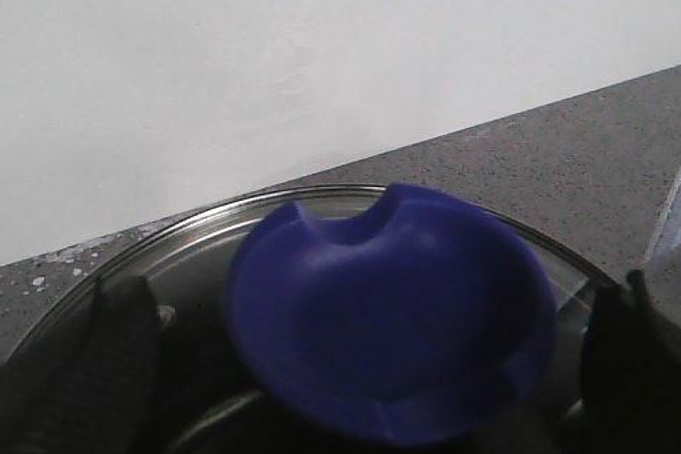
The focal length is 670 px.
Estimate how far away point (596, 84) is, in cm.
60.3
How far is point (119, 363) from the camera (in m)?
0.090
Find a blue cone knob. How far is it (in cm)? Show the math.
Pixel: (396, 322)
Endpoints: (235, 345), (549, 289)
Apparent span = √((549 − 235)² + (345 − 289)²) = 319 px
Real span ≈ 6.1 cm
Distance from the camera = focal length × real span ÷ apparent span = 670 × 6.1 ÷ 319 = 12.8 cm
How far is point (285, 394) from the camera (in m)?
0.109
